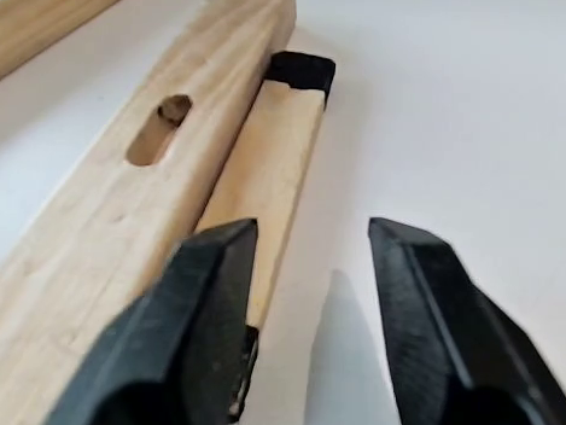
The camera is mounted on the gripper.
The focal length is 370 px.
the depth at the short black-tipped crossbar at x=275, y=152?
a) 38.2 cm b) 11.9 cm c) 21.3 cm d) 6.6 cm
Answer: b) 11.9 cm
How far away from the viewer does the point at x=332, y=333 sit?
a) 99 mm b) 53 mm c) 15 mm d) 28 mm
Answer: a) 99 mm
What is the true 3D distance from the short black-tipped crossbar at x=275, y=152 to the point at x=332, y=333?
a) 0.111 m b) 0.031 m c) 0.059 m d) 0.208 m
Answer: c) 0.059 m
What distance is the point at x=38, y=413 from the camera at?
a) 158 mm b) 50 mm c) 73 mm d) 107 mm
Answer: c) 73 mm
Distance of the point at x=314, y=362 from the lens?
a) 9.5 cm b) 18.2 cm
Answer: a) 9.5 cm
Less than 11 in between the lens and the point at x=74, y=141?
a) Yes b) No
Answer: a) Yes
